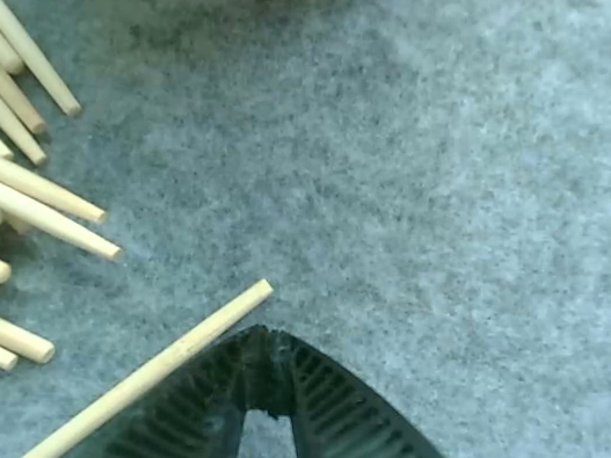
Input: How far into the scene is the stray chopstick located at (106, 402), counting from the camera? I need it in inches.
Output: It's about 5.1 inches away.
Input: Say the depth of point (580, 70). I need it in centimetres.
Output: Depth: 15.7 centimetres.
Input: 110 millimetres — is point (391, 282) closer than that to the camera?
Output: nope
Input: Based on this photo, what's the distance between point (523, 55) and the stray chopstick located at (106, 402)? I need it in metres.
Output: Roughly 0.151 metres.
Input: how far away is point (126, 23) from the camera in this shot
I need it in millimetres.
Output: It's roughly 154 millimetres from the lens.
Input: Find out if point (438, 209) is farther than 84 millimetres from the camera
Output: yep
